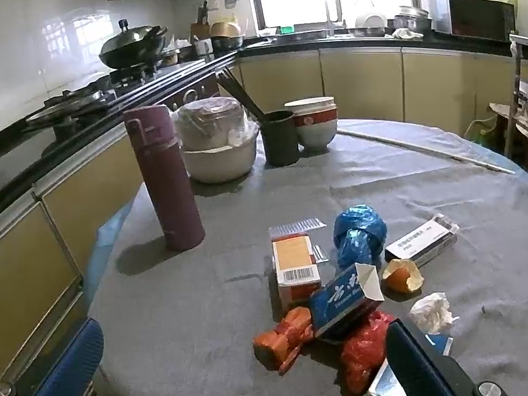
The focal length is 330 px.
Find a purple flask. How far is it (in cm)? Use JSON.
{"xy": [150, 132], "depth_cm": 40.8}
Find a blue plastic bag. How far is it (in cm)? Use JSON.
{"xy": [358, 230], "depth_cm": 38.4}
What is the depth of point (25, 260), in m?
0.52
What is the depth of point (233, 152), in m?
0.63
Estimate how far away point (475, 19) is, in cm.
122.2
